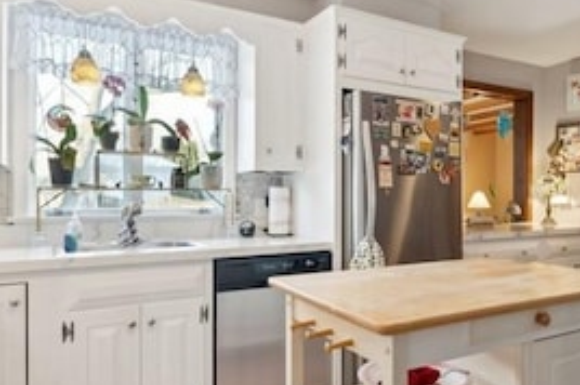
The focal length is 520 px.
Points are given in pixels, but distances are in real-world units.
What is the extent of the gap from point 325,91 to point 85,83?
120cm

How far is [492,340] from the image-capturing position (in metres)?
1.14

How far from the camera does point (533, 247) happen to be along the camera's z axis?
3.84 m

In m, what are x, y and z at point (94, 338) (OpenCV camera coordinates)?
(-0.78, 0.61, 2.25)

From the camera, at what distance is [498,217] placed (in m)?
5.47

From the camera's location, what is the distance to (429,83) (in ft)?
10.2

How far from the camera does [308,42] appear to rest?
3.11 m

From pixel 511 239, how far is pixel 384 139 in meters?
1.57

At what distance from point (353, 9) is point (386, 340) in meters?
2.36

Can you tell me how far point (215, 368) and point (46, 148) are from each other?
1362mm

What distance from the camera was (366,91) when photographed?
287 cm

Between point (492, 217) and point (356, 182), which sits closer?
point (356, 182)

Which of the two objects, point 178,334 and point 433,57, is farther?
point 433,57

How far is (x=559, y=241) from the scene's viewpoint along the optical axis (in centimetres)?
395

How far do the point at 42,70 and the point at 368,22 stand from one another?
1658 millimetres

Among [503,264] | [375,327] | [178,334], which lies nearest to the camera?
[375,327]

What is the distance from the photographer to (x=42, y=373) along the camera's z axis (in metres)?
2.17

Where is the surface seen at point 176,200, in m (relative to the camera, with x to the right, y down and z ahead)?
(-0.60, 0.05, 3.08)

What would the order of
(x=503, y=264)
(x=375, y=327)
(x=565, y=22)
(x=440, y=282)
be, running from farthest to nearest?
(x=565, y=22)
(x=503, y=264)
(x=440, y=282)
(x=375, y=327)

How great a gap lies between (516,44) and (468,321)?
372 cm

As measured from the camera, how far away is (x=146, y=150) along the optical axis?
2.93 meters

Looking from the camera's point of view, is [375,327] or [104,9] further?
[104,9]

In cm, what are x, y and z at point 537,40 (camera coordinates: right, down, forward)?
(204, -123, 401)
